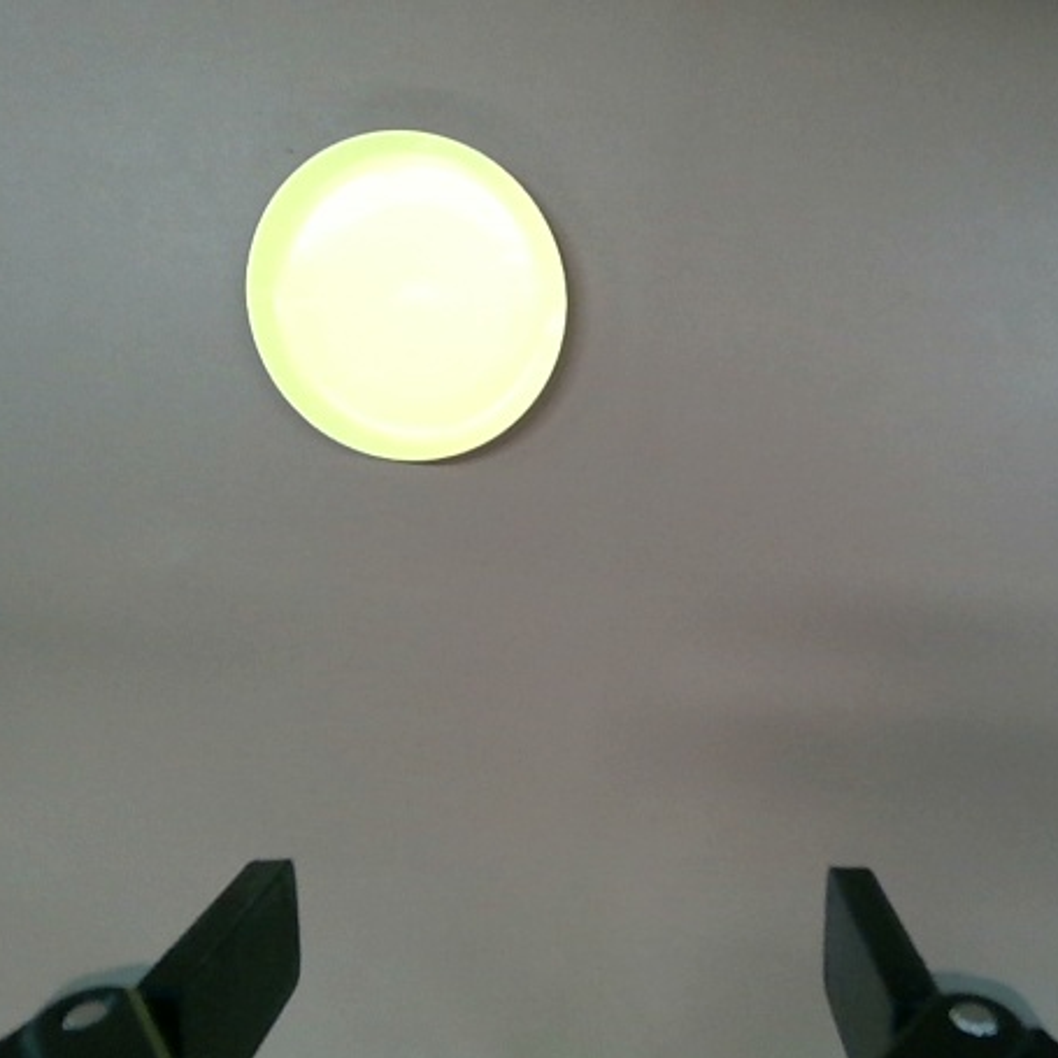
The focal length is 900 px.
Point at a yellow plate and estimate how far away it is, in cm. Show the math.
Position in the image: (405, 268)
Edges: (406, 131), (406, 459)
Span in pixels = 459 - 131 = 328 px
Physical span ≈ 18.6 cm
Distance = focal length * physical span / span in pixels = 900 * 18.6 / 328 = 51.0 cm
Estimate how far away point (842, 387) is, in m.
0.550
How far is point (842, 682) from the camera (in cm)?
59.0
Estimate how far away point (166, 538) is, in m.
0.567
